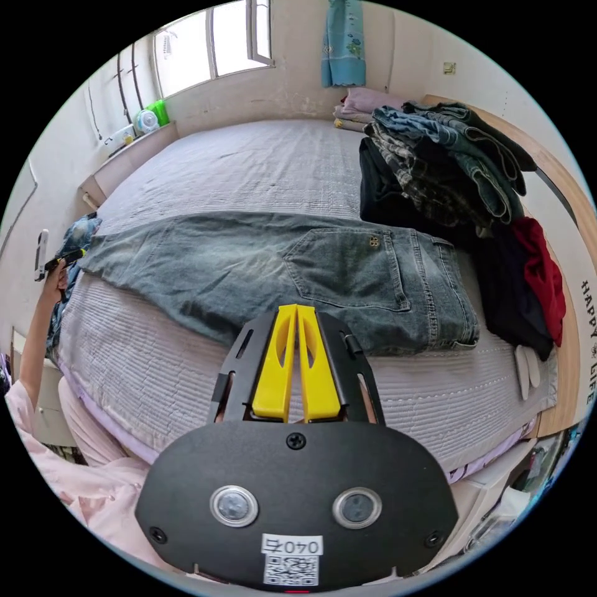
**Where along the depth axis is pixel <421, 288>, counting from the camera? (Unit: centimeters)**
Somewhere near 21.9 centimeters.

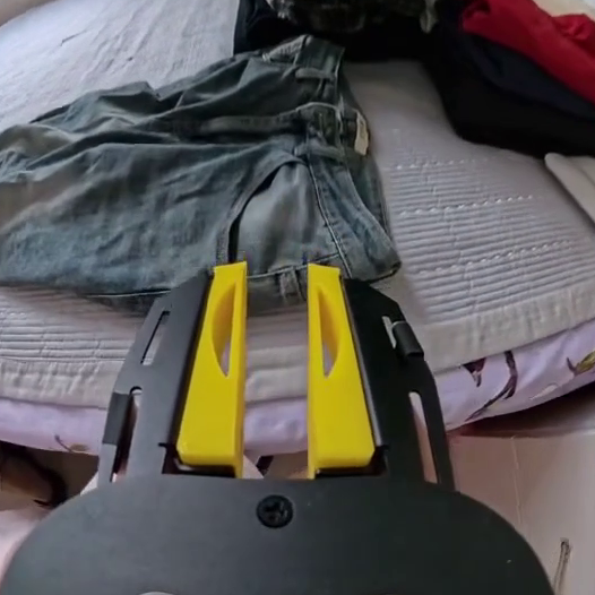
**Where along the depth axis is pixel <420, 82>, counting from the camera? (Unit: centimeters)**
Somewhere near 41.3 centimeters.

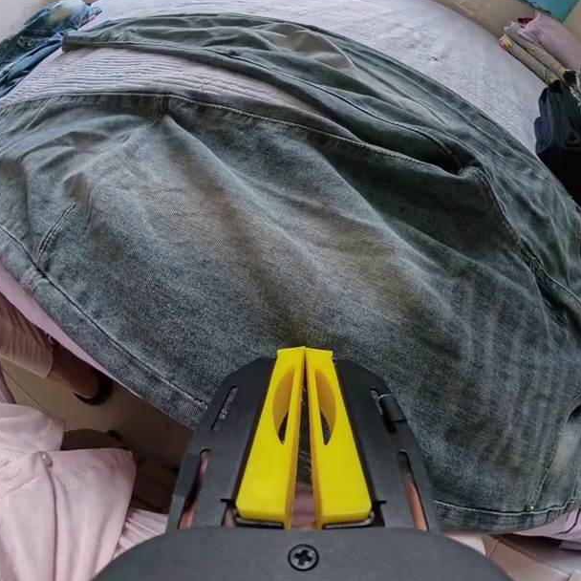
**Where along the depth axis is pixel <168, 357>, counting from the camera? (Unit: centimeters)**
Somewhere near 14.6 centimeters.

